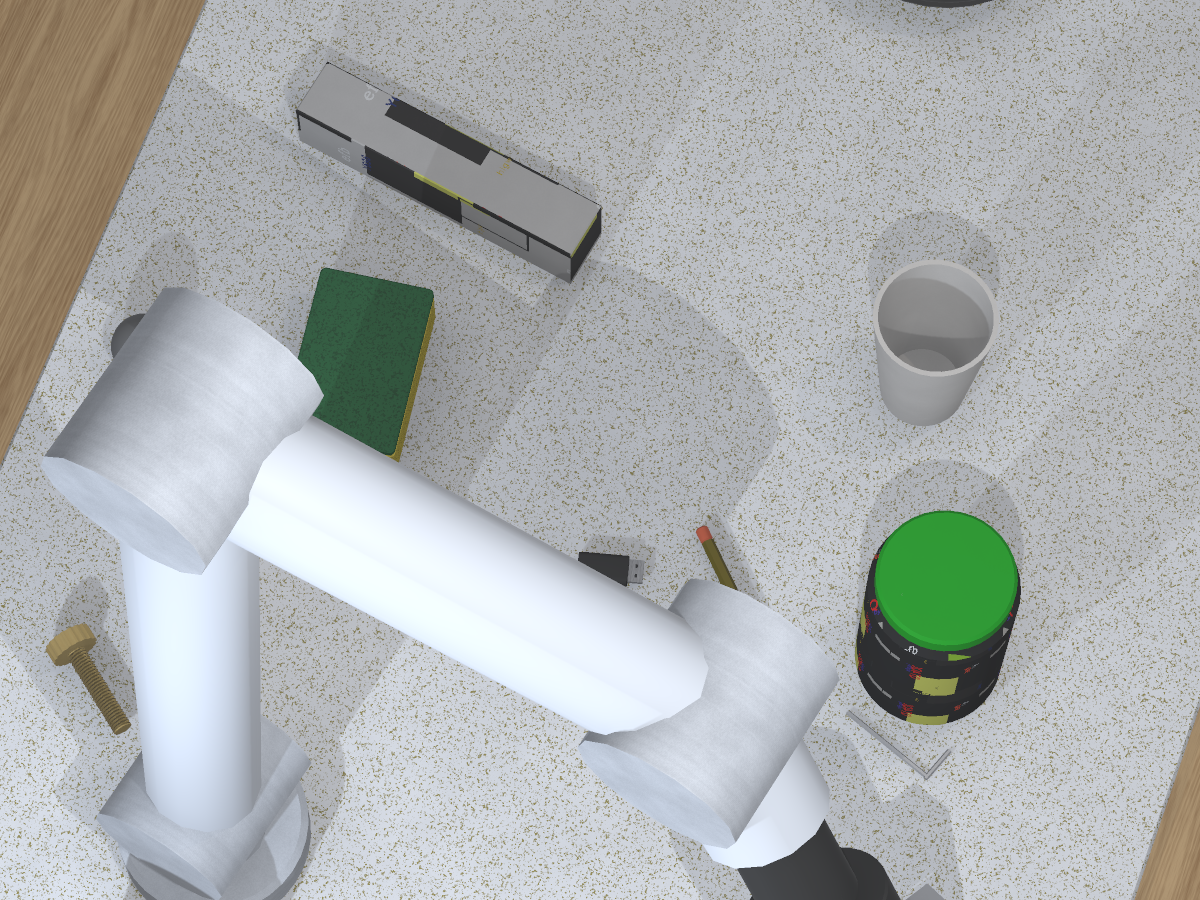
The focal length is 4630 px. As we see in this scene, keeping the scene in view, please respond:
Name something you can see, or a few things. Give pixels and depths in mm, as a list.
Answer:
- sponge (367,354): 2764 mm
- hex key (898,752): 2720 mm

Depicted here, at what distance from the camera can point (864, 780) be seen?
271.6 cm

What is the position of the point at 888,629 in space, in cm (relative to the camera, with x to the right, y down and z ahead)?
(16.2, 10.1, 260.8)

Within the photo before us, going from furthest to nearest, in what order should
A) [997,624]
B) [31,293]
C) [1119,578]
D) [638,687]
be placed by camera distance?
[31,293] > [1119,578] > [997,624] > [638,687]

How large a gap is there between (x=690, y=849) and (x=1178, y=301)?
0.457 metres

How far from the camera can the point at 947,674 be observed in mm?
2629

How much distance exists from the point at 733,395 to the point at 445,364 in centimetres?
17.5

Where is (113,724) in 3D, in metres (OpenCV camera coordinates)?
(-0.284, 0.160, 2.707)

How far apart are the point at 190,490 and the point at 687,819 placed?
313 millimetres

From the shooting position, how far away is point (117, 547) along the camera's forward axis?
276.3cm

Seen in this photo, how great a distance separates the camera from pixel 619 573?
2.749 meters

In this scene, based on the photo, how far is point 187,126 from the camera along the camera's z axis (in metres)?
2.858

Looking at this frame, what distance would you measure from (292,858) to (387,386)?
29.3cm

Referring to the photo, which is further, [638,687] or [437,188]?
[437,188]

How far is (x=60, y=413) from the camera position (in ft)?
9.162

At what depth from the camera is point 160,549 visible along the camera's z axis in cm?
199.2

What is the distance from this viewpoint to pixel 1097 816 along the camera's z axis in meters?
2.710

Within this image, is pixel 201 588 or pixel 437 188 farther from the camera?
pixel 437 188
